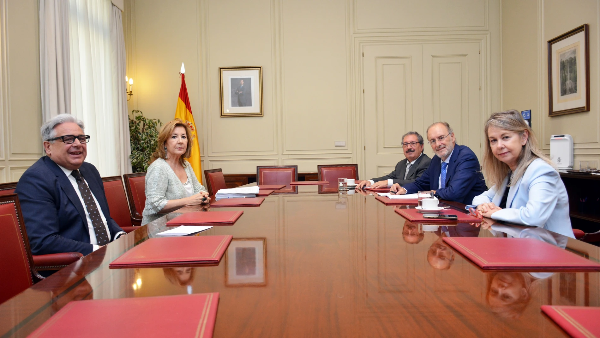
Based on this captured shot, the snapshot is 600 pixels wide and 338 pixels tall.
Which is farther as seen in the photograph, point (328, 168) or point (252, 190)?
point (328, 168)

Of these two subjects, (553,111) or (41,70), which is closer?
(41,70)

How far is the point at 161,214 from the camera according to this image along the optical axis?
8.70 feet

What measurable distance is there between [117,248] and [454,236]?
1.06m

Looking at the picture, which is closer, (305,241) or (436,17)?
(305,241)

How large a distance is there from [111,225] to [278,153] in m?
4.00

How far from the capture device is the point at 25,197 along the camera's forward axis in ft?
5.81

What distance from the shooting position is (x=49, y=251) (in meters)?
1.73

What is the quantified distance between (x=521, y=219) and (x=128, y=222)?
2.77 metres

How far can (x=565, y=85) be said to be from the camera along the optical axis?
4.64 m

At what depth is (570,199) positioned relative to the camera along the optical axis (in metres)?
4.23

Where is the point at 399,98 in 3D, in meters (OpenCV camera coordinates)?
(1.54, -1.09, 6.14)

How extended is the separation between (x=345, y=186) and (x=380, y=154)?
340 centimetres

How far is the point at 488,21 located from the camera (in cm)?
603

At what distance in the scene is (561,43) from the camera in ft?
15.4

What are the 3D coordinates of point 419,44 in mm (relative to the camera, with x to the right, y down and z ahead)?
(1841, -1926, 6102)

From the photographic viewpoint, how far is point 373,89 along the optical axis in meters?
6.14

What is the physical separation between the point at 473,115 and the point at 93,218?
5.62 meters

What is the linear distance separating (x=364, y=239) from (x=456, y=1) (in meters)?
5.94

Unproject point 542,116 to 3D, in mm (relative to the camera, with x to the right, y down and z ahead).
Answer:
(3137, -678, 5113)

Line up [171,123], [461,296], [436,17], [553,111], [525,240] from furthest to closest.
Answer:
[436,17]
[553,111]
[171,123]
[525,240]
[461,296]

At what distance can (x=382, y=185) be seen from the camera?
11.2ft

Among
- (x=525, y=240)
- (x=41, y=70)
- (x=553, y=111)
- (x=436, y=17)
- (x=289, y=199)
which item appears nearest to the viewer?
(x=525, y=240)
